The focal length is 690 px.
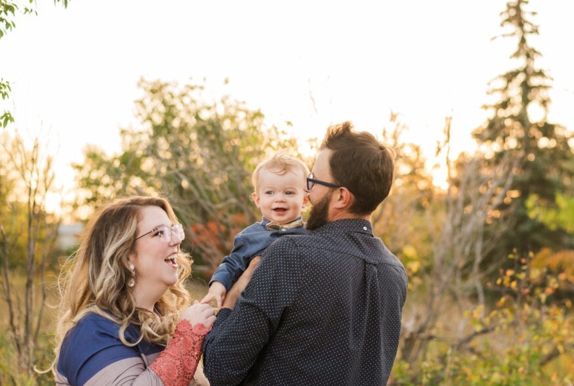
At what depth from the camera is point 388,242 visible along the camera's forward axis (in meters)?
6.01

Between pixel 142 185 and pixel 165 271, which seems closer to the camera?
pixel 165 271

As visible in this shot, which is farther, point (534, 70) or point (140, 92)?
point (534, 70)

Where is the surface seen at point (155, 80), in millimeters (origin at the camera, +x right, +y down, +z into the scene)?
(-1417, -1205, 7456)

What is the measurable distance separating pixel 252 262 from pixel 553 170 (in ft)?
48.8

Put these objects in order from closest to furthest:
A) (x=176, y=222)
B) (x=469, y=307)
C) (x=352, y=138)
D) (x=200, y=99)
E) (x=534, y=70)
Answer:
(x=352, y=138)
(x=176, y=222)
(x=200, y=99)
(x=469, y=307)
(x=534, y=70)

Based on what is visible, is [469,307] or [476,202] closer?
[476,202]

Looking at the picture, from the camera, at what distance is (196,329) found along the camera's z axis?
2018mm

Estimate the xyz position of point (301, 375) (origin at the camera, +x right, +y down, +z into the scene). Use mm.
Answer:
(40, 500, 1909)

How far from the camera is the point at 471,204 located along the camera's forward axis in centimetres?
662

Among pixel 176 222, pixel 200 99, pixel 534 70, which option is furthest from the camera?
pixel 534 70

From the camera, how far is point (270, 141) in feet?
16.5

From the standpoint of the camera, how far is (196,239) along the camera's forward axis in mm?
5723

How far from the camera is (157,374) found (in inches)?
77.1

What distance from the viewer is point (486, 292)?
45.3 feet

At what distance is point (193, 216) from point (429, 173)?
83.6 inches

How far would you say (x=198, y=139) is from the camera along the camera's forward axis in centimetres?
645

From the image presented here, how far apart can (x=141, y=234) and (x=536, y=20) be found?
13853mm

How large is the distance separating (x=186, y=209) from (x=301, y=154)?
210 centimetres

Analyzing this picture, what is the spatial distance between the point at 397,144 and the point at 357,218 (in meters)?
3.59

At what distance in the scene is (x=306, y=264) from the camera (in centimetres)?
186

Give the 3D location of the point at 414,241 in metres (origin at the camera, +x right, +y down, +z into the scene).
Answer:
(1.35, 0.52, 7.30)

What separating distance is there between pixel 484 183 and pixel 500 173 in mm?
192
